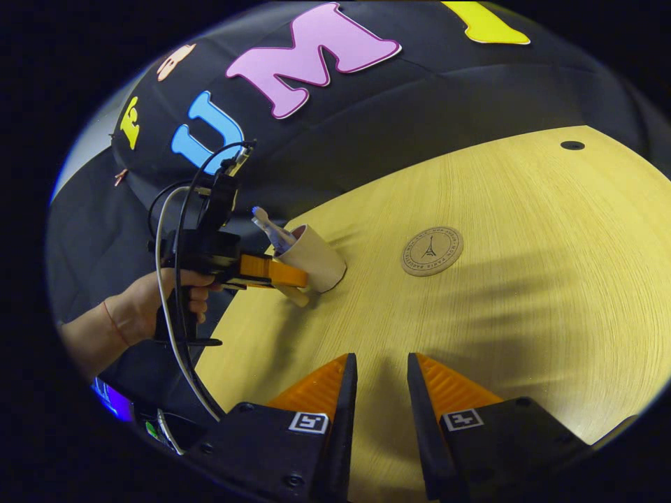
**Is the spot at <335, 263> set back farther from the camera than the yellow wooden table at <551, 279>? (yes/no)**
yes

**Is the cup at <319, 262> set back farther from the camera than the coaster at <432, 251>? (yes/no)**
yes

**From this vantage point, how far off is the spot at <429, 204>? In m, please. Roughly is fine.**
about 0.37m

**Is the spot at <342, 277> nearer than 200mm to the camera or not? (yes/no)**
no

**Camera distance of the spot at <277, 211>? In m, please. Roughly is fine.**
about 0.84m

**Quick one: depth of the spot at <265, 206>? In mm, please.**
about 829mm

